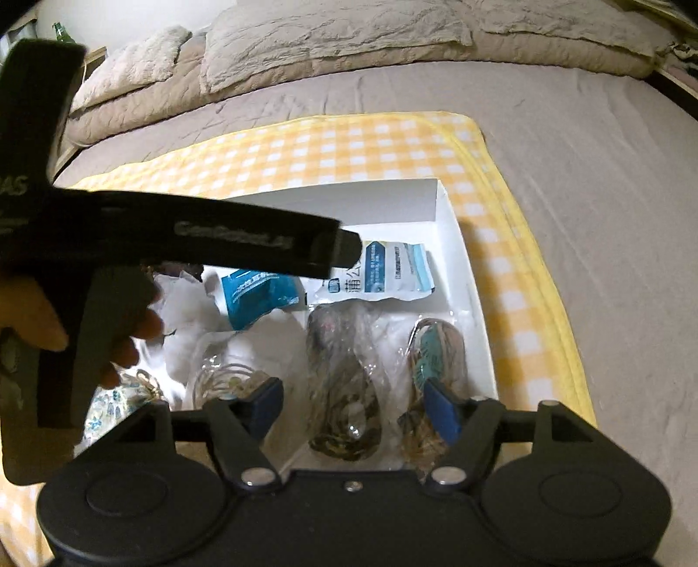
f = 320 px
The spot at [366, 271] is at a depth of 0.244 metres.
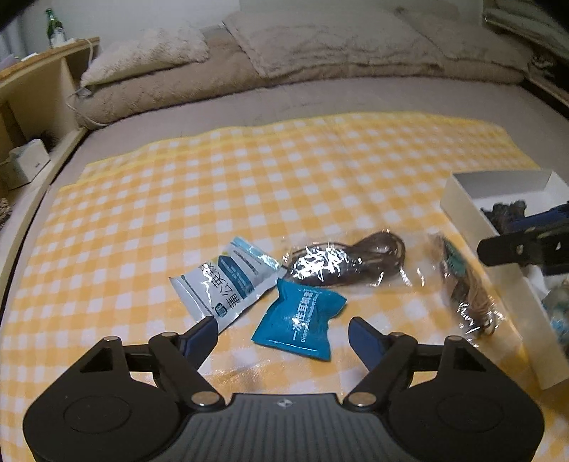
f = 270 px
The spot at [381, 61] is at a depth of 0.625 metres.
